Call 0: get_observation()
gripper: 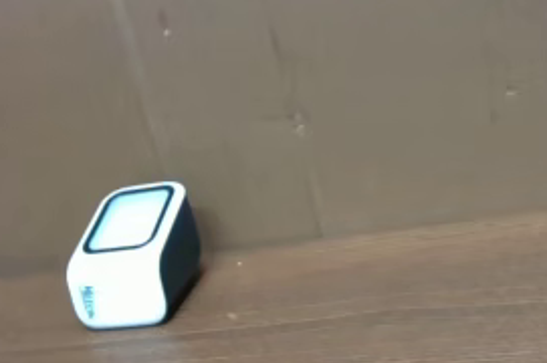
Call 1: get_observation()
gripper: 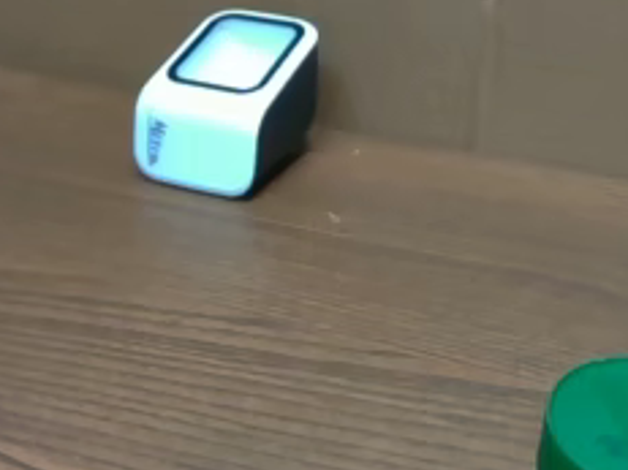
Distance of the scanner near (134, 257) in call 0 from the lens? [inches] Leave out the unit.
21.7
